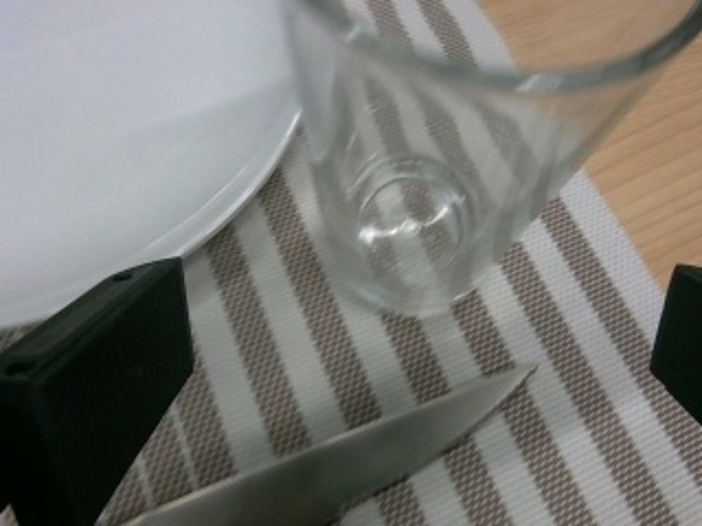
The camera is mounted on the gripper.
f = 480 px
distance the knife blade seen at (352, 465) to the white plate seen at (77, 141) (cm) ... 14.4
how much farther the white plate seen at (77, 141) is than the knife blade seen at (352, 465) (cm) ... 3.5
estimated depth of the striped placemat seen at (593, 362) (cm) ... 15.0
